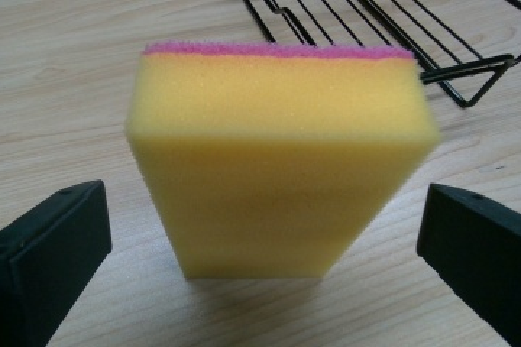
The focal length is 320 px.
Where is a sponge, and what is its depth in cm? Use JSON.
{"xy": [284, 133], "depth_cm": 6.9}
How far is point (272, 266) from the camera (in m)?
0.141
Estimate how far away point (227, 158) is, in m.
0.072
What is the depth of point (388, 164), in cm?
7.5
